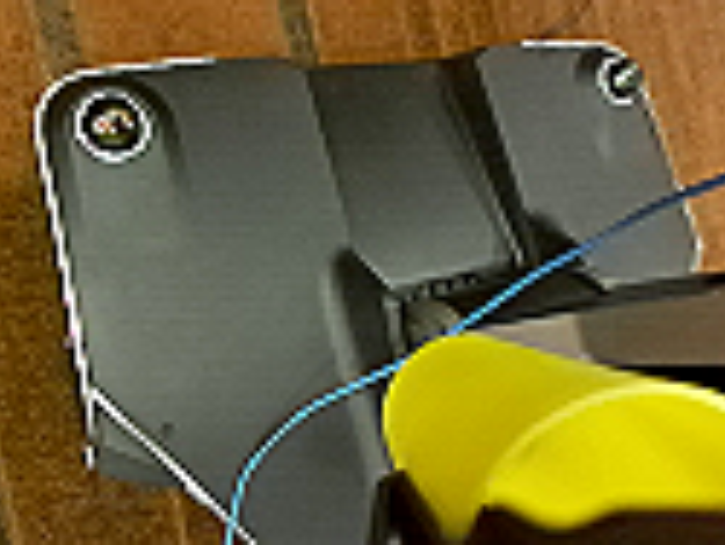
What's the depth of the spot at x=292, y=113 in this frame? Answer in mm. 456 mm
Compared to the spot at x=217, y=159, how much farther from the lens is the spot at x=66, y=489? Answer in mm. 201 mm
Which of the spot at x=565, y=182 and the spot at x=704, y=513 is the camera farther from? The spot at x=565, y=182
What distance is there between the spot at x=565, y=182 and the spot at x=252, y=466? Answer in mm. 414 mm
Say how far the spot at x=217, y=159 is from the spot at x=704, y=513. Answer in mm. 395 mm
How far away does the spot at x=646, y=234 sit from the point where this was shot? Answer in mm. 594 mm
